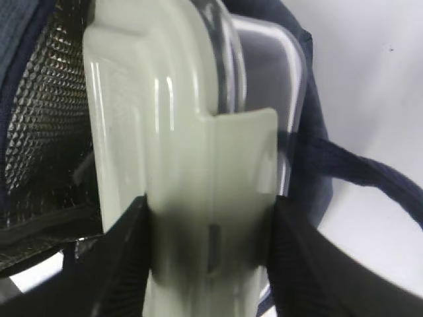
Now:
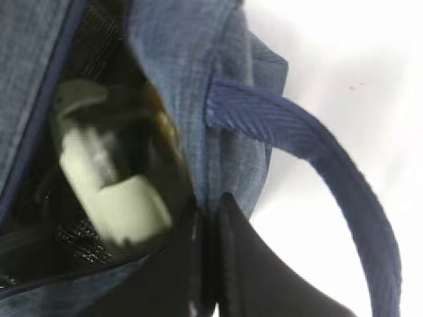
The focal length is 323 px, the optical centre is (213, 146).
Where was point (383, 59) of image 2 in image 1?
out of view
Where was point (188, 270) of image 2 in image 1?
on the gripper
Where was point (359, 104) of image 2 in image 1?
[408, 65]
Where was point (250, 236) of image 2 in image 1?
on the gripper
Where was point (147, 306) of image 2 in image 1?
on the gripper
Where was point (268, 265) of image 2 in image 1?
on the gripper
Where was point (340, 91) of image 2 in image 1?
[386, 53]
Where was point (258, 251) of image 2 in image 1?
on the gripper
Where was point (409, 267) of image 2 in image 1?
out of view
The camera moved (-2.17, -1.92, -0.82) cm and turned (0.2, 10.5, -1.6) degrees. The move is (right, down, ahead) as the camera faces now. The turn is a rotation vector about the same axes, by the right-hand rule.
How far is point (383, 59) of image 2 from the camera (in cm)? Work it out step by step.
In image 1: out of view, so can't triangulate
Estimated depth ≈ 26.1 cm
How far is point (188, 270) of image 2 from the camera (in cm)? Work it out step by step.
In image 1: it moves with the camera, so can't triangulate
Estimated depth ≈ 7.2 cm
